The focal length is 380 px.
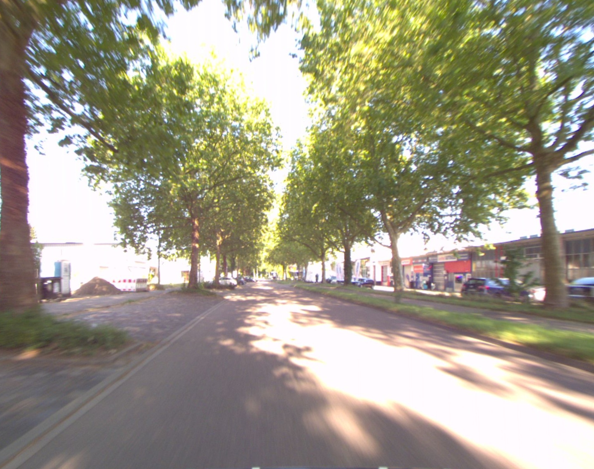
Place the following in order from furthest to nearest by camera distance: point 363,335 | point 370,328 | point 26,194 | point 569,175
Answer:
1. point 569,175
2. point 370,328
3. point 363,335
4. point 26,194

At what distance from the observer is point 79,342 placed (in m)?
6.19

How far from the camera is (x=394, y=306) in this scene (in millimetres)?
15542

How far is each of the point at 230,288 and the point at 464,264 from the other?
28068mm

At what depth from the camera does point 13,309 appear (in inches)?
251

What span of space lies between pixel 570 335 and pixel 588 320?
371 centimetres

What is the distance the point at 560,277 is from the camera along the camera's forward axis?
13.6m

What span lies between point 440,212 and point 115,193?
2590cm

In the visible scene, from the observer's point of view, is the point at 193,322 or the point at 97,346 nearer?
the point at 97,346

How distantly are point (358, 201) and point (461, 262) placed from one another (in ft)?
77.3

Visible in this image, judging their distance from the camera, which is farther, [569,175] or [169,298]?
[169,298]

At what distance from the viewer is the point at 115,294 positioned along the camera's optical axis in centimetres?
2358

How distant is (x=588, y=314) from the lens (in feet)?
37.5

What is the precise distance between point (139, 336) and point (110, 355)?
3.05 m

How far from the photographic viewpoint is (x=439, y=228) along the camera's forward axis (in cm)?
3464

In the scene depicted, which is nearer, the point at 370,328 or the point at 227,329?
the point at 370,328

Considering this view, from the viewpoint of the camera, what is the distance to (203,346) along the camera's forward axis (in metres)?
8.42

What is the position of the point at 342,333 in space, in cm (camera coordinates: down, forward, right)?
(245, 917, 104)

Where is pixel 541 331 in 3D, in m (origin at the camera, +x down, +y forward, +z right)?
(2.13, 8.52, 5.16)

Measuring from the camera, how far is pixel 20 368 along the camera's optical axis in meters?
5.34

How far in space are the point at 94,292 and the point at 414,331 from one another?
20845 millimetres

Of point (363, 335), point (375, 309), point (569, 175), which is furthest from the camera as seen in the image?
point (569, 175)

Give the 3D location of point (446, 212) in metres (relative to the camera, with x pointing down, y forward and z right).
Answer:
(-1.56, 32.45, 11.74)
